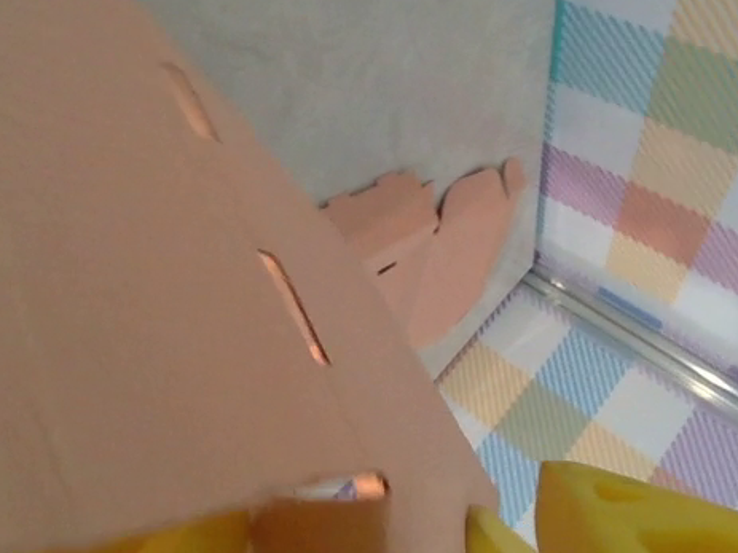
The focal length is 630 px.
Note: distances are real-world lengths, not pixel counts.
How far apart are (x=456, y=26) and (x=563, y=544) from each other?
36.6 cm

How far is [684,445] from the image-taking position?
2.424 ft

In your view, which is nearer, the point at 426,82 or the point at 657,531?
the point at 657,531

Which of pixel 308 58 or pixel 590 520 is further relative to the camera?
pixel 308 58

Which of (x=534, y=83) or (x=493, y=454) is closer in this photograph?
(x=534, y=83)

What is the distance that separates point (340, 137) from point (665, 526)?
1.040 feet

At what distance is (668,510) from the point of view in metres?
0.073

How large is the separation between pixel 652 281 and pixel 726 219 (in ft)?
0.526

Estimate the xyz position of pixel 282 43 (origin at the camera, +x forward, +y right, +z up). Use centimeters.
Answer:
(29.2, -4.0, 11.0)

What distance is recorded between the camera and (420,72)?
38.9cm

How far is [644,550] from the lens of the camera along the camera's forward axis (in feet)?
0.212

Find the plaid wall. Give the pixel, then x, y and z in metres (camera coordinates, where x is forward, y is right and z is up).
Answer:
(732, 115), at (0.475, 0.284, 0.126)

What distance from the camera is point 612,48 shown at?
1.660 ft

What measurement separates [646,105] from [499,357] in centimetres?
40.5

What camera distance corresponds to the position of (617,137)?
0.578m

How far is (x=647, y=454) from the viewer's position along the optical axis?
2.432 feet

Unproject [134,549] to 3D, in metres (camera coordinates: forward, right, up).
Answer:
(0.069, -0.025, -0.029)

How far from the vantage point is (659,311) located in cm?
74.4
